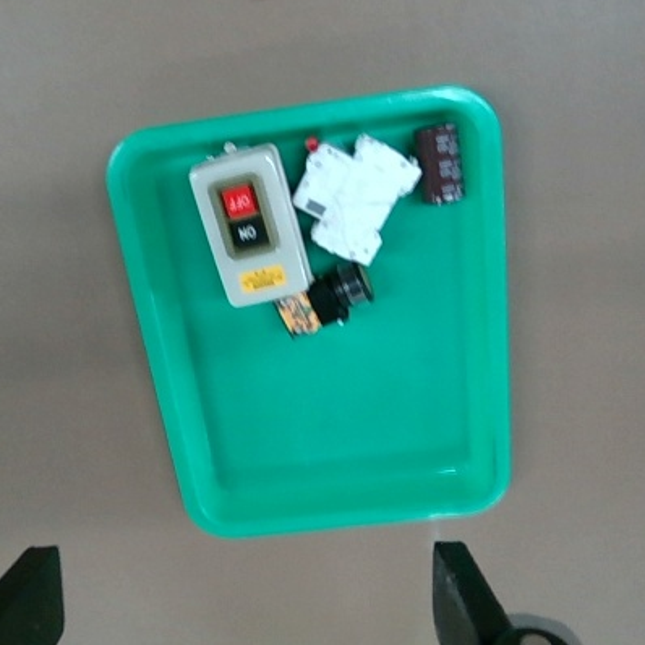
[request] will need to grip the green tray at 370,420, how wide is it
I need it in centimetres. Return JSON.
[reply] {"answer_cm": 26.2}
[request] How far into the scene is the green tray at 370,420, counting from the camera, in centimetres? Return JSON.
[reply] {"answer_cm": 51.3}
